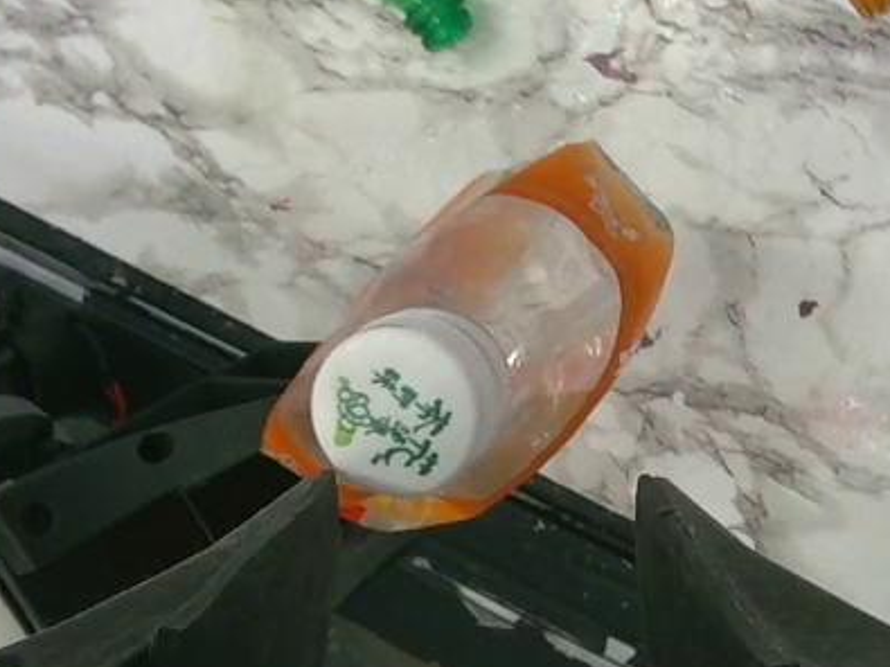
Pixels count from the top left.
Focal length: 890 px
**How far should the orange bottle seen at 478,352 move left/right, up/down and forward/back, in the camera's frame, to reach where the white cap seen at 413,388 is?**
Left by 10 millimetres, down by 6 millimetres, back by 8 millimetres.

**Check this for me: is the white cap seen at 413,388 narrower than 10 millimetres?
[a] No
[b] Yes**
a

